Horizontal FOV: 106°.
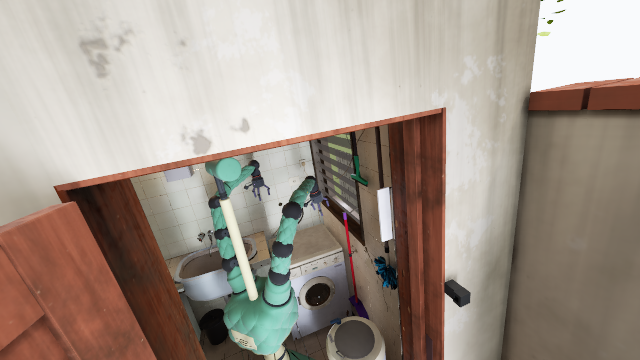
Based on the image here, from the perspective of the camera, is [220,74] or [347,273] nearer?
[220,74]

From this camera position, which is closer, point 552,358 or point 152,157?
point 152,157

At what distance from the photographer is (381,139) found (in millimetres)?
1137

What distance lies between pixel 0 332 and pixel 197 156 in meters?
0.30

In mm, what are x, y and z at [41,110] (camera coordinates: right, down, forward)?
(-419, -105, 363)

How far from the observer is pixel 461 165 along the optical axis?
667mm

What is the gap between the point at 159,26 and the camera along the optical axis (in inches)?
15.08

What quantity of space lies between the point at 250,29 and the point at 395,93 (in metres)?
0.33

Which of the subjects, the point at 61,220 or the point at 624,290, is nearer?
the point at 61,220

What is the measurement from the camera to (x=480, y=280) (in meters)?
0.83

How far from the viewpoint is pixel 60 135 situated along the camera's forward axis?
37.7cm

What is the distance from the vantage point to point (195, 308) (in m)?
2.38

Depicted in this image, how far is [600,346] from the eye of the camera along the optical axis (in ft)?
2.21

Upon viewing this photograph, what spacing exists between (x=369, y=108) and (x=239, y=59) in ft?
0.92

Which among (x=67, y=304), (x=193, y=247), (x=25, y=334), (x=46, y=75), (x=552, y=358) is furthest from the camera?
(x=193, y=247)

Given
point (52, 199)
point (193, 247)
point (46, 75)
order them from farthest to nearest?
point (193, 247)
point (52, 199)
point (46, 75)

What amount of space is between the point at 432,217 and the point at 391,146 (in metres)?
0.27

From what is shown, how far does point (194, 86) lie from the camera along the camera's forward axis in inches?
16.47

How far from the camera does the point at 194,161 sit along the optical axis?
0.45 meters

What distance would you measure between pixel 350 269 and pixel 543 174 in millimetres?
1660

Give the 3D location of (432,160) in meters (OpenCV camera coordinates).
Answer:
(0.313, -0.054, 0.670)

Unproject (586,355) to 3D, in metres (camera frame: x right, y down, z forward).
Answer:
(0.786, 0.517, 0.710)

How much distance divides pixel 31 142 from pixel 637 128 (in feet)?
3.71
